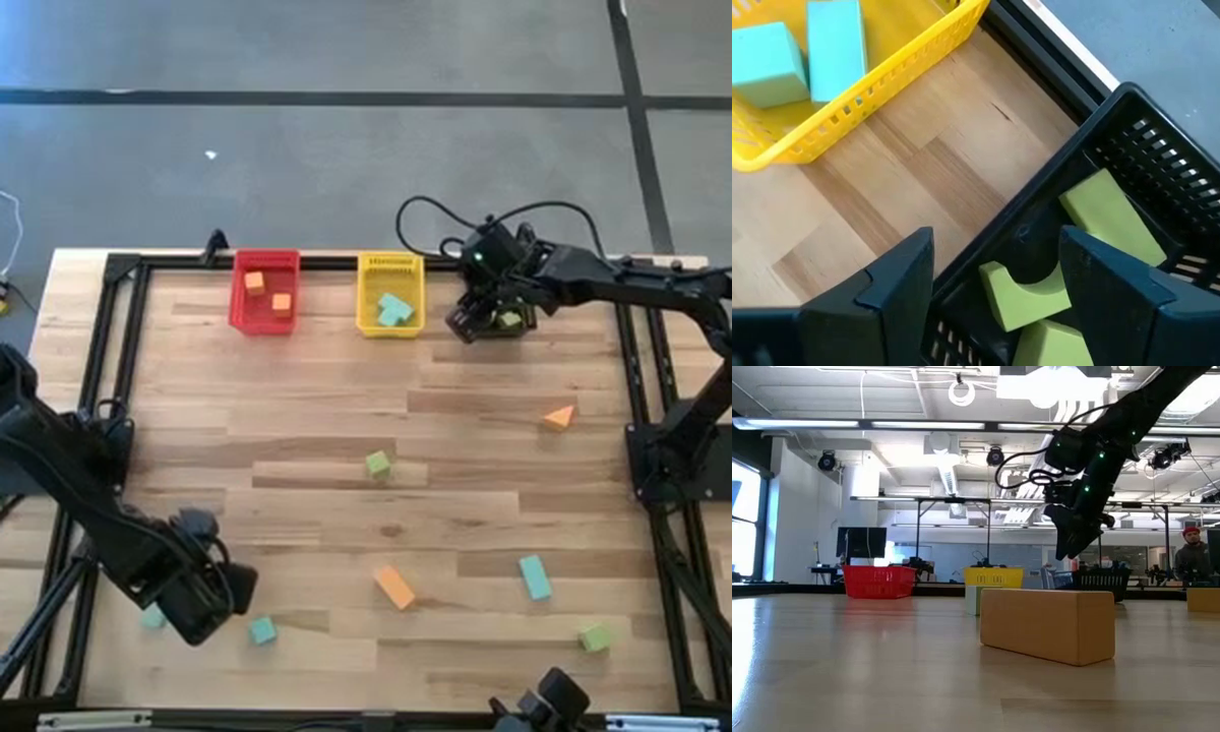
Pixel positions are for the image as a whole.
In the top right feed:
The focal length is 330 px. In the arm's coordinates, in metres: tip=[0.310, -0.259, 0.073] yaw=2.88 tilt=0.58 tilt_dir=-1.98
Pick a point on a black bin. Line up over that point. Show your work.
Black bin: at (1125, 133)
Where the gripper would land: (988, 243)
Offset right in the image ≈ 0.077 m
Offset up in the image ≈ 0.059 m
Image right, in the arm's axes = (cos(yaw), sin(yaw)) = (cos(2.88), sin(2.88)) = (-0.966, 0.259)
Image up, in the arm's axes = (-sin(yaw), cos(yaw)) = (-0.259, -0.966)
Move = offset right × image right + offset up × image up = 0.077 × (-0.966, 0.259) + 0.059 × (-0.259, -0.966) = (-0.090, -0.037) m
Goal = tip + move = (0.310, -0.259) + (-0.090, -0.037) = (0.220, -0.296) m
Distance to move = √((-0.090)² + (-0.037)²) = 0.097 m
Lined up to begin with (within 0.02 m)? 0.097 ≥ 0.02, so no
